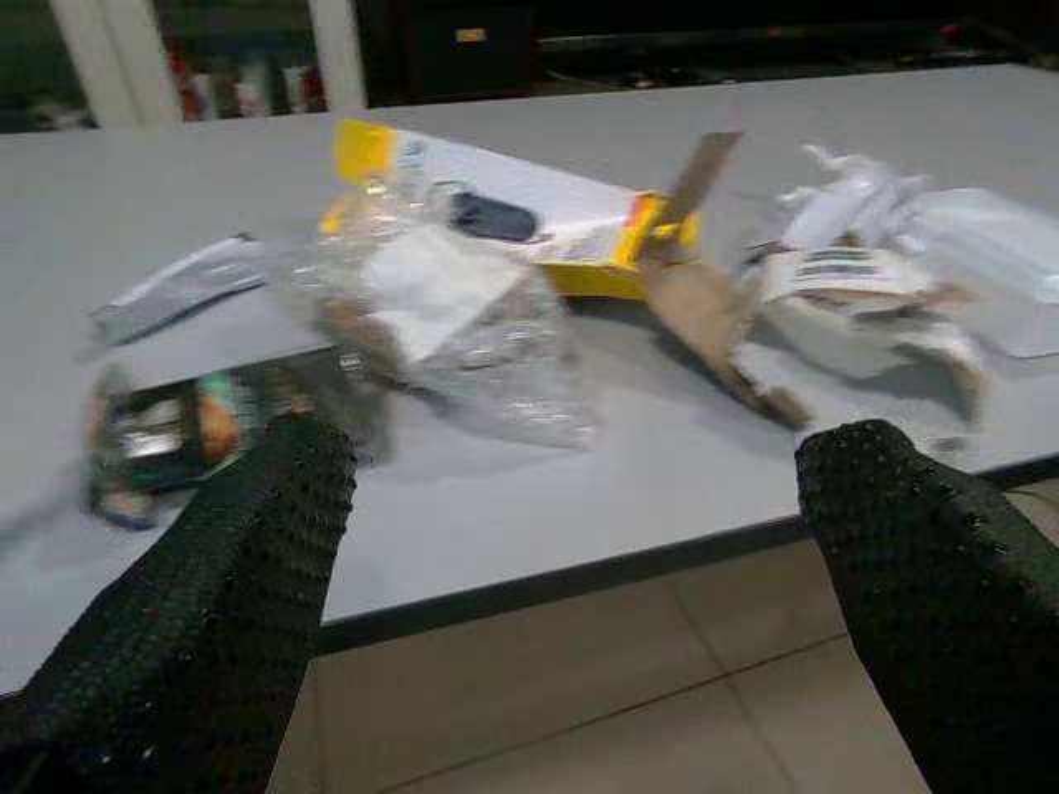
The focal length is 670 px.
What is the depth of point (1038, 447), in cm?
27.5
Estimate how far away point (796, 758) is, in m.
0.83
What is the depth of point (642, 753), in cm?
83.5
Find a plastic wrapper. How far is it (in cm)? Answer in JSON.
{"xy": [450, 315], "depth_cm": 26.0}
